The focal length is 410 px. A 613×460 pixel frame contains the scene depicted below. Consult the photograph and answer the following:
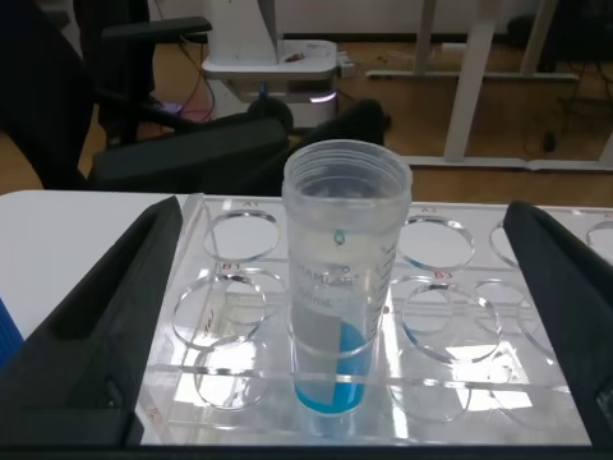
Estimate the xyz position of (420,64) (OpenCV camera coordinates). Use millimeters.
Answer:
(642, -928, 2297)

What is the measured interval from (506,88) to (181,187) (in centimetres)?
224.7

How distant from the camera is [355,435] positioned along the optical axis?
0.17 meters

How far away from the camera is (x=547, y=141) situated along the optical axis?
171.2 centimetres

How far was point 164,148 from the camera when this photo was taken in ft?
1.47

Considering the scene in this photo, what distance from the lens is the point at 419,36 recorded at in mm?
2192

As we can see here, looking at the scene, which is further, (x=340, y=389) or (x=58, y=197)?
(x=58, y=197)

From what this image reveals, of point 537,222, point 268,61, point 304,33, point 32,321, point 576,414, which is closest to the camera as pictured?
point 537,222

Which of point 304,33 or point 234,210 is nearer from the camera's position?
point 234,210

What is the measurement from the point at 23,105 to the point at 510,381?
0.55 metres

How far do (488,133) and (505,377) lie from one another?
187.9cm

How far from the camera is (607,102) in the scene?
204.3cm

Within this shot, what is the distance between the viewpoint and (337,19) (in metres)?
2.85

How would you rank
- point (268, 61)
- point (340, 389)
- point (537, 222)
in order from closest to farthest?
1. point (537, 222)
2. point (340, 389)
3. point (268, 61)

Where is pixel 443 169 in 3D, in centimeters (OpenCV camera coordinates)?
(53.9, -23.8, 160.9)

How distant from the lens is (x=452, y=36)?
287.9 centimetres

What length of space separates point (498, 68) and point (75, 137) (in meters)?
2.49

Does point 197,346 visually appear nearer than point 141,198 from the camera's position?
Yes

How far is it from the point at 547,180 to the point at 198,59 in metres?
2.15

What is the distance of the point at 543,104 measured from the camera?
2.05 m

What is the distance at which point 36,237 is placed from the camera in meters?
0.27

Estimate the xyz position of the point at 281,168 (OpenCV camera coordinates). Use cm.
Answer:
(-2.7, -6.8, 45.5)

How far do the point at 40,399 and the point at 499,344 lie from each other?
0.572ft
